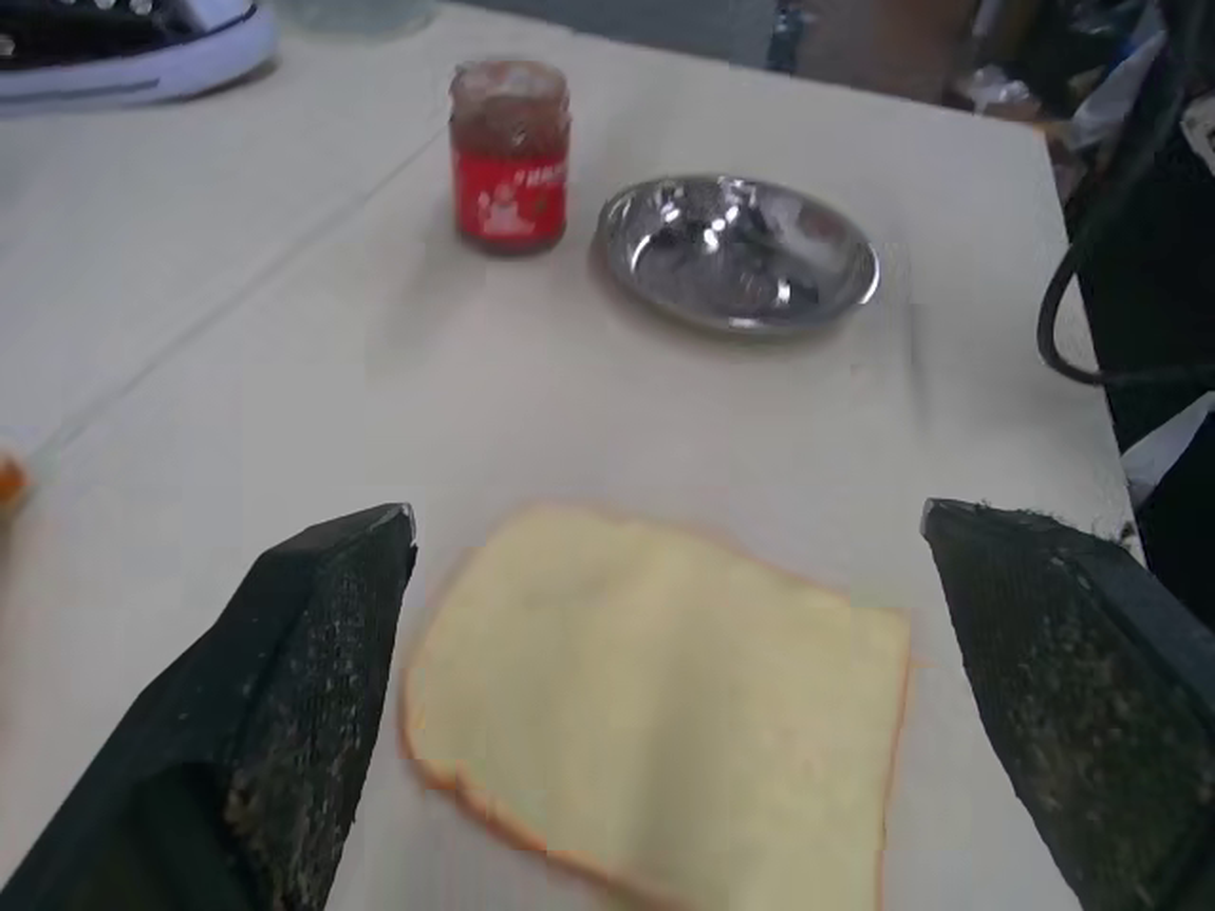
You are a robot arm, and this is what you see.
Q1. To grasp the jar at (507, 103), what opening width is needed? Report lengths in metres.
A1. 0.053 metres

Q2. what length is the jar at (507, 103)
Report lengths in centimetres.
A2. 8.7 centimetres

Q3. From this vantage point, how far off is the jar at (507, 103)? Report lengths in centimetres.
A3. 32.7 centimetres

